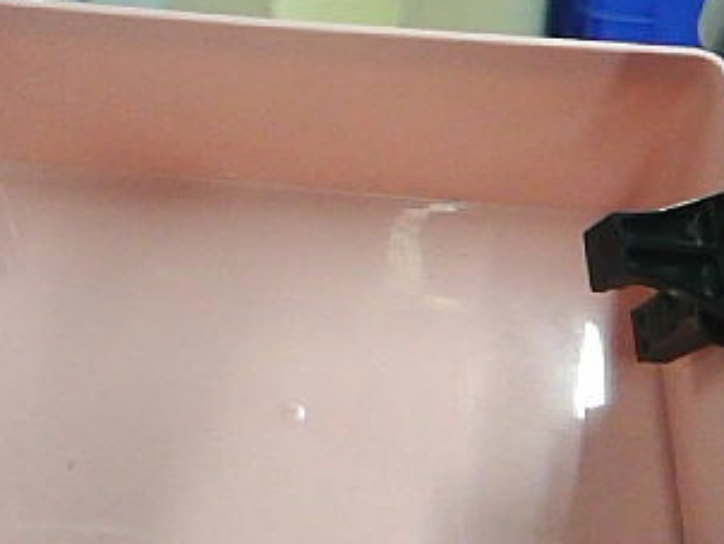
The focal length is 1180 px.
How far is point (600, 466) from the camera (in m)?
0.453
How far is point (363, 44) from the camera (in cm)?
46.3
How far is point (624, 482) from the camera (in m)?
0.451
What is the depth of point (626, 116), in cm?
48.6
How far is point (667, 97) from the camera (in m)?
0.479
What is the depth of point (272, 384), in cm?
46.8
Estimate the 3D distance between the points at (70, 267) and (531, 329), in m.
0.194
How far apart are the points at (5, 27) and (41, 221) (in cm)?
9.2
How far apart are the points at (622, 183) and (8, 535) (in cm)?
28.7
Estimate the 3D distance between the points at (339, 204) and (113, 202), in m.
0.099
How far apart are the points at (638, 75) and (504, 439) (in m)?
0.153
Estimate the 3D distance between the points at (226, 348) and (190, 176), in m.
0.087
